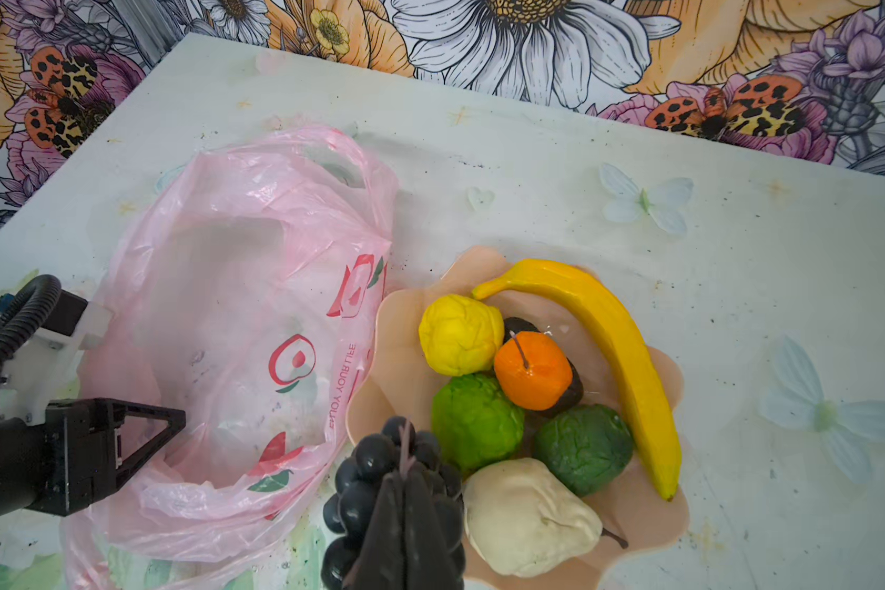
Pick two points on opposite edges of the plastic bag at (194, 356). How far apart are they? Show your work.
Physical size ≈ 21.0 cm
Opposite edges: (104, 337), (353, 390)
Size in pixels = √((353 - 104)² + (390 - 337)²) = 255 px
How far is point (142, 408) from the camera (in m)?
0.292
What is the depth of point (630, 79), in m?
0.433
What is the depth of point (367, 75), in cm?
54.2
